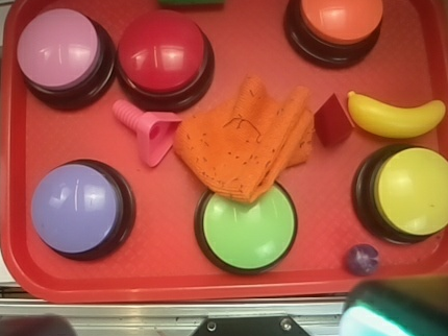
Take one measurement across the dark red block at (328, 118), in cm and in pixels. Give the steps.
Real size ≈ 3.4 cm
Edge pixels: (321, 106), (342, 142)
Apparent size = √((342 − 321)² + (142 − 106)²) = 42 px
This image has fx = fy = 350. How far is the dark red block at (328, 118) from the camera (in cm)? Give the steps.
Depth = focal length × real size / apparent size = 350 × 3.4 / 42 = 28.3 cm
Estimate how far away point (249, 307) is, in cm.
28.9
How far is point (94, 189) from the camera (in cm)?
26.7
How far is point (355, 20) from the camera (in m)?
0.279
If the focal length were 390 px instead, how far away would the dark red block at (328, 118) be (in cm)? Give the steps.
Depth = focal length × real size / apparent size = 390 × 3.4 / 42 = 31.6 cm
